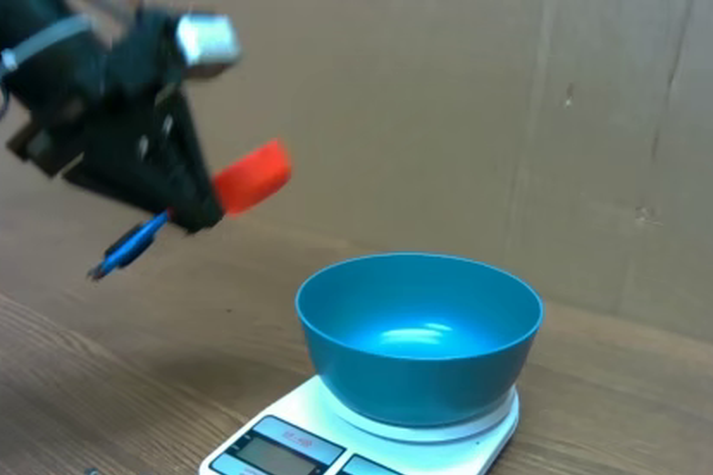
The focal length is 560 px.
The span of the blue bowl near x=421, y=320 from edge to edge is 0.136 m.
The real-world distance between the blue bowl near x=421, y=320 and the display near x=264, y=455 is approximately 0.167 m.
